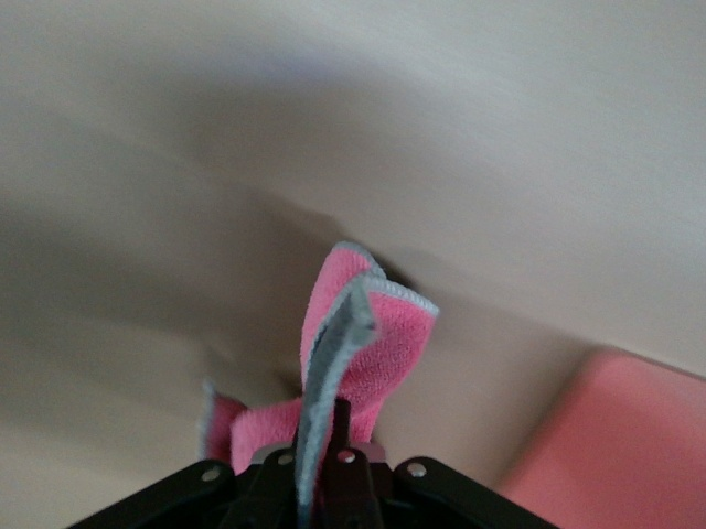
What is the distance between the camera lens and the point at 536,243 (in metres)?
0.201

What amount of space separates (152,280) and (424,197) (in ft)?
0.435

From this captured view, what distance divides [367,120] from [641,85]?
114mm

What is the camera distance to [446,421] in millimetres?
241

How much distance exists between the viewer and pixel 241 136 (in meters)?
0.178

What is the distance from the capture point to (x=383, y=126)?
178mm

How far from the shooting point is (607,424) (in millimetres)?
200

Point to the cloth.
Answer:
[371, 332]

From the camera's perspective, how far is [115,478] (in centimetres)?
25.0

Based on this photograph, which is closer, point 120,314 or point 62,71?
point 62,71

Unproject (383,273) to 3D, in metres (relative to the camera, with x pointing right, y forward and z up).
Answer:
(0.013, 0.197, -0.003)

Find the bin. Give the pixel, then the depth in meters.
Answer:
[618,441], 0.191 meters

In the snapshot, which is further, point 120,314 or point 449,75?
point 120,314

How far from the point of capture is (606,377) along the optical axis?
21.2 cm

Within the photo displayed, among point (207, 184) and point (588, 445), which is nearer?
point (207, 184)

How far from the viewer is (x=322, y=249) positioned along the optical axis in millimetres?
199

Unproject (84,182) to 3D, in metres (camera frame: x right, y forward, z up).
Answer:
(-0.117, 0.183, 0.036)

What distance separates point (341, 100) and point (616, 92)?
0.114 m

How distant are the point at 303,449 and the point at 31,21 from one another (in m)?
0.183
